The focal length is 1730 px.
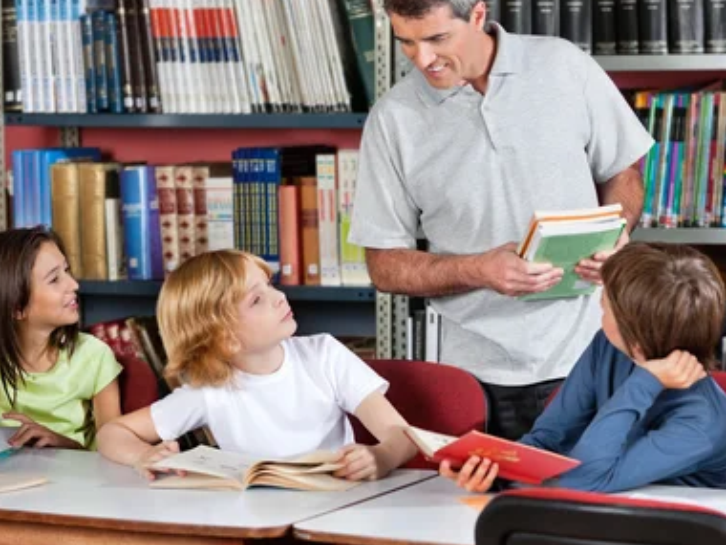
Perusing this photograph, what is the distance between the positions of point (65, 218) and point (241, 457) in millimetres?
1699

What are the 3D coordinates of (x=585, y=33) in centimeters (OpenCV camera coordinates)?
(52, -55, 400)

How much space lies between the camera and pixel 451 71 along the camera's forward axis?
3.26 metres

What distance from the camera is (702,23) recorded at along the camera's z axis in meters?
3.93

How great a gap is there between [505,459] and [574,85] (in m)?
0.96

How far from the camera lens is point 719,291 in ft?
9.17

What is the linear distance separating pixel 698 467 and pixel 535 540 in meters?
0.74

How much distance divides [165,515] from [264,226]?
1.72 metres

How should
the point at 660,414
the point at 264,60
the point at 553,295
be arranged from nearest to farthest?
the point at 660,414, the point at 553,295, the point at 264,60

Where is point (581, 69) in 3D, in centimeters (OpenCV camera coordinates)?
(43, -40, 338)

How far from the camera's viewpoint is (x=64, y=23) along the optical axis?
4.52m

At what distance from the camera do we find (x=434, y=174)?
11.2 ft

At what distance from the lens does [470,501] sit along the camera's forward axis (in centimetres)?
275

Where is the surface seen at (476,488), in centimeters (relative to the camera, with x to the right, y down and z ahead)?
(18, 34, 275)

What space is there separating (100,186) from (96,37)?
0.39m

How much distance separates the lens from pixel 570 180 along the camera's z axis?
132 inches

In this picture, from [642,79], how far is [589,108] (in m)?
1.02

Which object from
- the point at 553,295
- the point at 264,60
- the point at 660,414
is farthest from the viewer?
the point at 264,60

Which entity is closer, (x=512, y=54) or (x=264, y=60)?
(x=512, y=54)

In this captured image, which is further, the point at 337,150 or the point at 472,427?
the point at 337,150

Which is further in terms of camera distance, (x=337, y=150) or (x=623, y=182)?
(x=337, y=150)

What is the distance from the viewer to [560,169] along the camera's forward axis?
3.35 meters

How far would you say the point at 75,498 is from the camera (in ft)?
9.48
